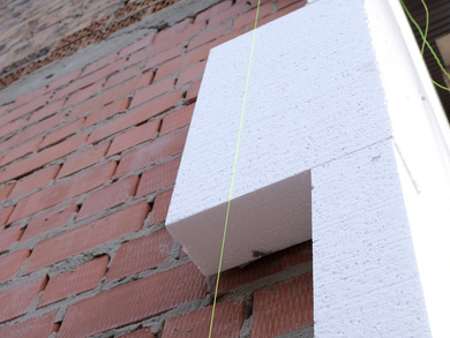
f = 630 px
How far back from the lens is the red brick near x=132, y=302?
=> Around 34.7 in
